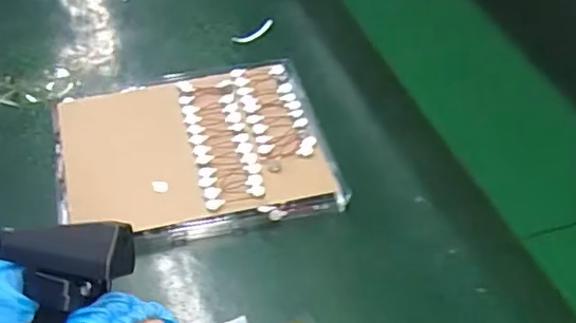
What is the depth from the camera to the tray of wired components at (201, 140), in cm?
51.2
